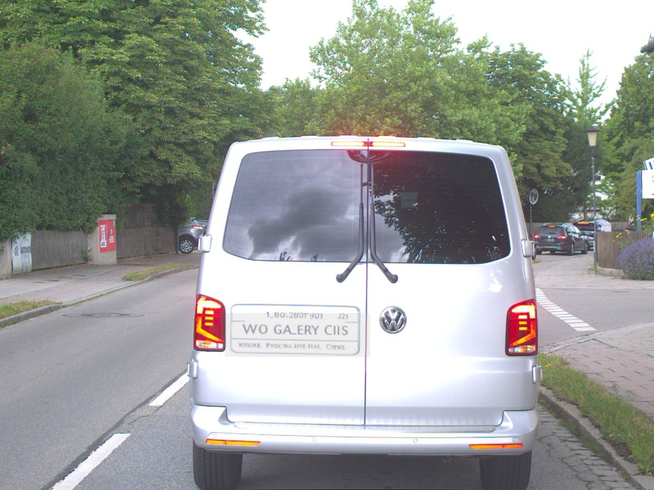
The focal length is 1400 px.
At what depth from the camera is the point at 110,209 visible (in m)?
43.0

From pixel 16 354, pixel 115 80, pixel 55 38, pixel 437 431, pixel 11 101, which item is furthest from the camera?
pixel 115 80

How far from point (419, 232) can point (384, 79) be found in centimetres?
7099

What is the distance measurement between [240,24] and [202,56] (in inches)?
147

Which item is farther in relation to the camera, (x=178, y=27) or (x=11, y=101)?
(x=178, y=27)

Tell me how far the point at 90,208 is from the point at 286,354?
34741mm

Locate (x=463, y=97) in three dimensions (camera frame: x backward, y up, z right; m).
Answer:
(-78.74, 8.27, 7.66)

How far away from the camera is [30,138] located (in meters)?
32.6

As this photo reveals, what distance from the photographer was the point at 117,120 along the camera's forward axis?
130ft

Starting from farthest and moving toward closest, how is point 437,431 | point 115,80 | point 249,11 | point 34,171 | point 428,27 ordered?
point 428,27
point 249,11
point 115,80
point 34,171
point 437,431

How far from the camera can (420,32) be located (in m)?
78.9

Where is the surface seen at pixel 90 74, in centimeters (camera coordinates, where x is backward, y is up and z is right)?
(-3727, 452, -629)

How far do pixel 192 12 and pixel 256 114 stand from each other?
4.13 meters

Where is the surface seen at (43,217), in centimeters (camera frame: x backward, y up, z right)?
(-3507, 69, -708)

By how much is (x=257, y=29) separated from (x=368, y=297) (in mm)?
44972

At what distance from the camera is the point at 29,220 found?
3374 centimetres

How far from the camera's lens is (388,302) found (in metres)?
6.98

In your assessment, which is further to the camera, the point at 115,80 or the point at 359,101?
the point at 359,101

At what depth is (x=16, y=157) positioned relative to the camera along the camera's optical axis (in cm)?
3320

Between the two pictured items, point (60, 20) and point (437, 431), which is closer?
point (437, 431)

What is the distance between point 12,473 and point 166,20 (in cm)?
3798

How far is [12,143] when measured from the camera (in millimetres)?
32791

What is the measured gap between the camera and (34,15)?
145 feet
